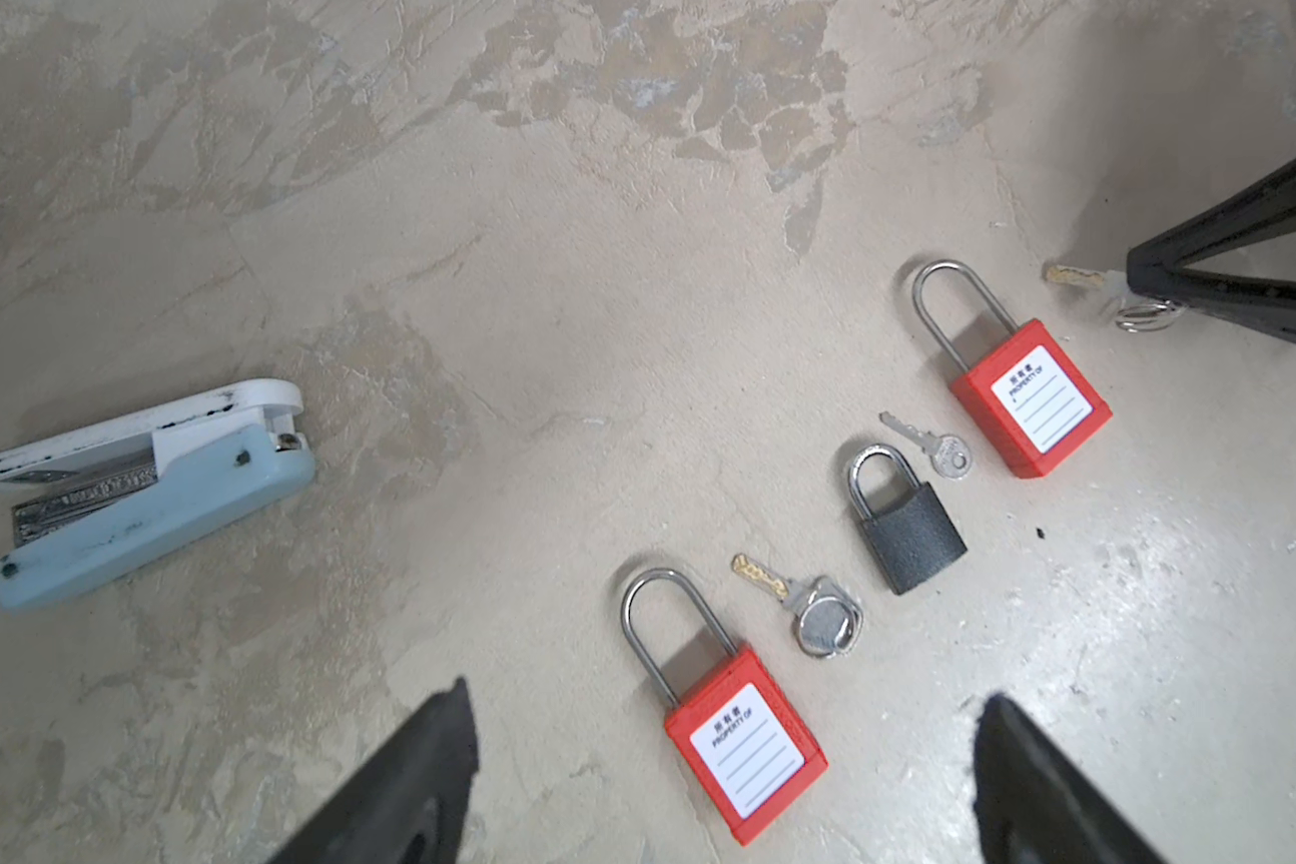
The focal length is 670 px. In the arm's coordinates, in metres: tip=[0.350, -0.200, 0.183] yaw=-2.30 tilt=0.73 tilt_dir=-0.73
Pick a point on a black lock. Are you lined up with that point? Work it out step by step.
Black lock: pixel (907, 526)
Going straight down, the gripper lands at: (716, 621)
Offset right in the picture ≈ 0.073 m
Offset up in the picture ≈ 0.031 m
Picture right, in the arm's axes = (cos(yaw), sin(yaw)) = (cos(-2.30), sin(-2.30)) = (-0.666, -0.746)
Picture up, in the arm's axes = (-sin(yaw), cos(yaw)) = (0.746, -0.666)
Move = offset right · picture right + offset up · picture up = 0.073 · (-0.666, -0.746) + 0.031 · (0.746, -0.666) = (-0.025, -0.075) m
New position = tip + move = (0.350, -0.200) + (-0.025, -0.075) = (0.325, -0.275) m
Distance to move = √((-0.025)² + (-0.075)²) = 0.079 m
Lined up (within 0.02 m)? 0.079 ≥ 0.02, so no
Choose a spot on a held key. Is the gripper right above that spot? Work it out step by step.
Held key: pixel (1078, 278)
Going straight down, the gripper lands at: (716, 621)
Offset right in the picture ≈ 0.156 m
Offset up in the picture ≈ 0.127 m
Picture right, in the arm's axes = (cos(yaw), sin(yaw)) = (cos(-2.30), sin(-2.30)) = (-0.666, -0.746)
Picture up, in the arm's axes = (-sin(yaw), cos(yaw)) = (0.746, -0.666)
Move = offset right · picture right + offset up · picture up = 0.156 · (-0.666, -0.746) + 0.127 · (0.746, -0.666) = (-0.009, -0.201) m
New position = tip + move = (0.350, -0.200) + (-0.009, -0.201) = (0.341, -0.401) m
Distance to move = √((-0.009)² + (-0.201)²) = 0.201 m
Lined up (within 0.02 m)? 0.201 ≥ 0.02, so no
